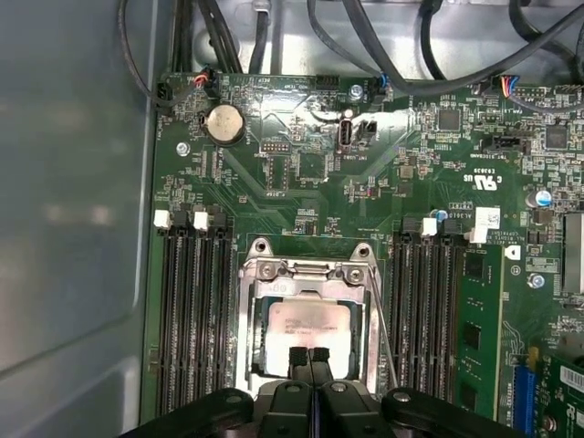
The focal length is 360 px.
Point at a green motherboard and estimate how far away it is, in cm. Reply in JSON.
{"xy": [457, 184], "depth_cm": 19.6}
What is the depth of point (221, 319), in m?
0.197
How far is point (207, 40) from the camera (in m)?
0.218
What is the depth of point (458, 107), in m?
0.197
